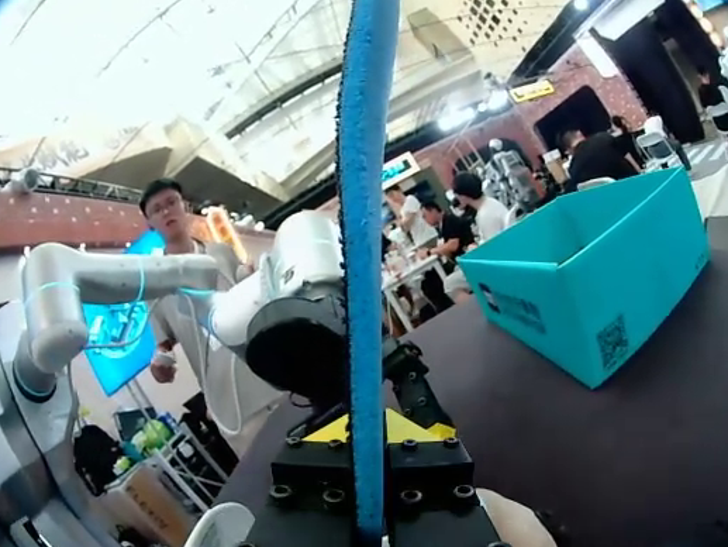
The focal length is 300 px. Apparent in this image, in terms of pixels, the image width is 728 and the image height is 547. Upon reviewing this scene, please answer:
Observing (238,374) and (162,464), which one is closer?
(238,374)

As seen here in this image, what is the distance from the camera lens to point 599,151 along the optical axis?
125.8cm

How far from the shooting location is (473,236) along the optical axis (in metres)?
2.398

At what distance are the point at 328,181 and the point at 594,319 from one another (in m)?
7.347

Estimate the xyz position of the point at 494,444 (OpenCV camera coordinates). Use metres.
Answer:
(0.135, 0.174, 0.247)

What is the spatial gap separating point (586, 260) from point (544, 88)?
645.4cm

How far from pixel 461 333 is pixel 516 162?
4470 millimetres

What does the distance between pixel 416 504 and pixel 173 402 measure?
2483mm

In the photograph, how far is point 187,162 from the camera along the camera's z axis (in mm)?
4379

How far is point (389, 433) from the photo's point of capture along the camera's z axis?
0.086 m

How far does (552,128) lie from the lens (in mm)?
4449

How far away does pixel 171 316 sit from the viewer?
879 mm

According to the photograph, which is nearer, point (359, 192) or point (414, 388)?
point (359, 192)

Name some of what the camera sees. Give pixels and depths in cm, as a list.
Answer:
- insole (368, 237): 5.7 cm
- teal box (593, 279): 20.9 cm

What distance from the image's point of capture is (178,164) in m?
4.364

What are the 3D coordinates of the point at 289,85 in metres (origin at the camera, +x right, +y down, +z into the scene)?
(-1.483, -3.746, 4.890)

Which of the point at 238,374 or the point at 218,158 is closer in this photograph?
the point at 238,374

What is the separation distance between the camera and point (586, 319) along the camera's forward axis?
212 mm
